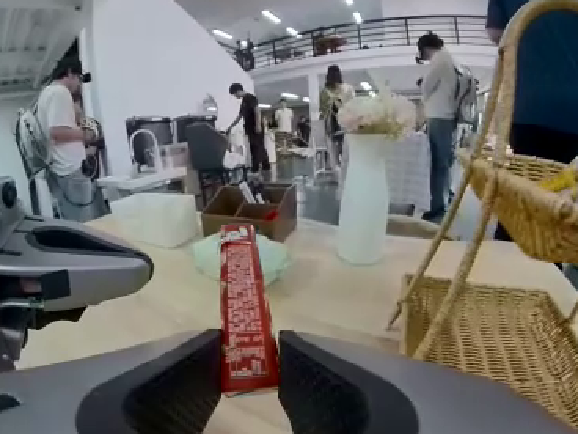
The stick located at (244, 313) measures 0.025 m across.
The stick located at (244, 313) has a depth from the camera of 0.117 m.
